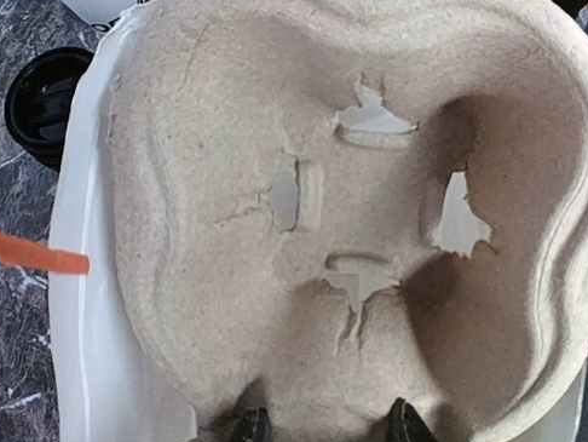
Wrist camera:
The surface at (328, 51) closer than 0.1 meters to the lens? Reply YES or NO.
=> YES
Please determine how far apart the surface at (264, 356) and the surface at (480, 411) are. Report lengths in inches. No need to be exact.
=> ~2 inches
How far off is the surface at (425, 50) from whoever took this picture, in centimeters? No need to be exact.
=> ~6 centimeters
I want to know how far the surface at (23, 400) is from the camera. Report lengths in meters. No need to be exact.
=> ~0.33 meters
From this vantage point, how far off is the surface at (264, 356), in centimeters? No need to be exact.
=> ~10 centimeters
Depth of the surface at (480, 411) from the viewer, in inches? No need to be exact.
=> ~3 inches
